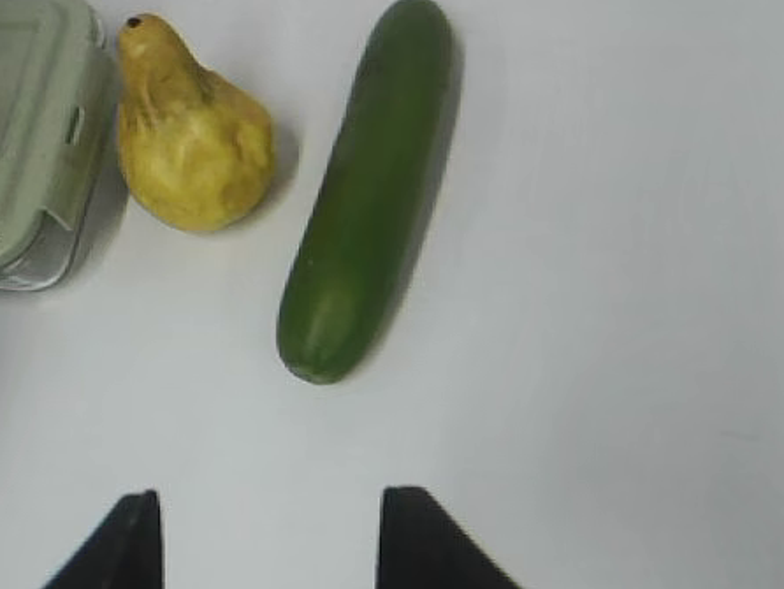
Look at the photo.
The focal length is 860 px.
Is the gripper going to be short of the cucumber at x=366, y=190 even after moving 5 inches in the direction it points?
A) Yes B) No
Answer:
A
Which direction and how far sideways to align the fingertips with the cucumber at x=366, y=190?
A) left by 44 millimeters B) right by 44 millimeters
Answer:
B
